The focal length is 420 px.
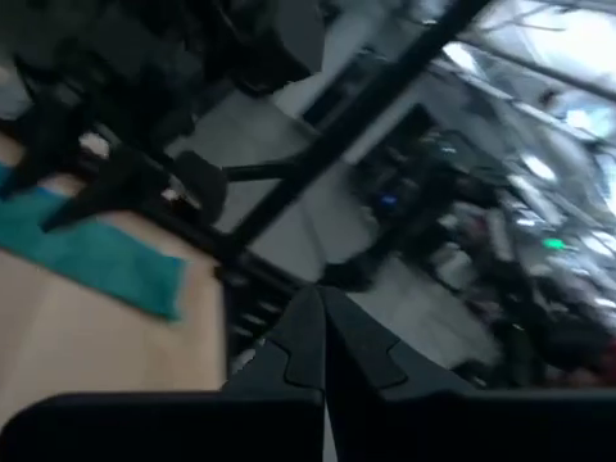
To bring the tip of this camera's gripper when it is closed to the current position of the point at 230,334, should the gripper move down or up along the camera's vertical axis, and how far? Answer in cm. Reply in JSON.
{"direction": "down", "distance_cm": 13.7}

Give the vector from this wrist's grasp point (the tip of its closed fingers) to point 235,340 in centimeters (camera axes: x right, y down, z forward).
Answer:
(-11.5, 14.6, 51.4)

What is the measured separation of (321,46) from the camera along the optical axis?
0.320m

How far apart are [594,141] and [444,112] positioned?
1516mm

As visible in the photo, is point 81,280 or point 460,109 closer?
point 81,280

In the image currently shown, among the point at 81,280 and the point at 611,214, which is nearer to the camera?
the point at 81,280

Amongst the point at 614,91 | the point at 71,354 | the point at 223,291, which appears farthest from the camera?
the point at 614,91

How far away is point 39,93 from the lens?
0.291 meters

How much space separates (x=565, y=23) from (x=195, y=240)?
451.5cm

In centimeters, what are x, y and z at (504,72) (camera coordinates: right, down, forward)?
(209.9, -169.3, 454.6)

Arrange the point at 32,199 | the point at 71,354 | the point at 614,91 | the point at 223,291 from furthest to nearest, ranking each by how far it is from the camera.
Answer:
the point at 614,91 > the point at 223,291 > the point at 32,199 > the point at 71,354

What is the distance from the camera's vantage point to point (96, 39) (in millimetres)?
265

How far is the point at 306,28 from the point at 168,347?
395mm

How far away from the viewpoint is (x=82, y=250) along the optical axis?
1.682ft

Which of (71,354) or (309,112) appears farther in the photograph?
(309,112)

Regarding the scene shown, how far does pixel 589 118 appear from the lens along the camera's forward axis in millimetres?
4227

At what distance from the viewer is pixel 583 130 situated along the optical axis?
4.287 meters

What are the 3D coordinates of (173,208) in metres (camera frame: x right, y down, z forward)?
(-0.238, -0.040, 0.727)

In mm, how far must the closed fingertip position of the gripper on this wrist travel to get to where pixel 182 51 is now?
222

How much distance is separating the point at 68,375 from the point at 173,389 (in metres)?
0.120

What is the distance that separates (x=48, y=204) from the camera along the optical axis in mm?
527

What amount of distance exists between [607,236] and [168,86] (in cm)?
546.4

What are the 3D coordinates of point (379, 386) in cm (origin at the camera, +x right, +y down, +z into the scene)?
(1.0, 2.3, 6.1)

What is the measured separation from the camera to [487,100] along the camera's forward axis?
15.605ft

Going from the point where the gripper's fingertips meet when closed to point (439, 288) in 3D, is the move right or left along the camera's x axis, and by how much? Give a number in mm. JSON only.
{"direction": "right", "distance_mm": 1434}

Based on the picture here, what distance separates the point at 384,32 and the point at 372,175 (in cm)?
181.8

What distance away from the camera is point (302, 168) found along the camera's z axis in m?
0.680
